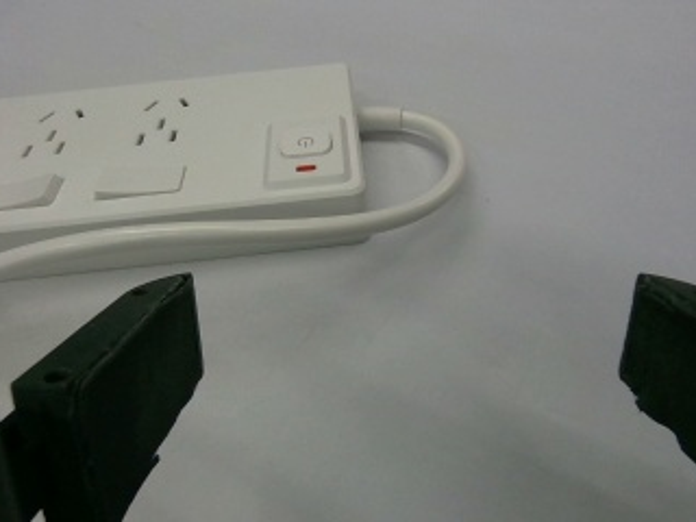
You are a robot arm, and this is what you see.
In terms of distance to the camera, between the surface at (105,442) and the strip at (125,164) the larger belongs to the strip at (125,164).
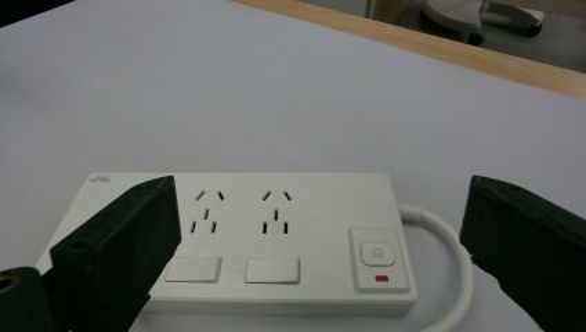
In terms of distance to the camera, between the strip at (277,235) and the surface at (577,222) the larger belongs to the strip at (277,235).
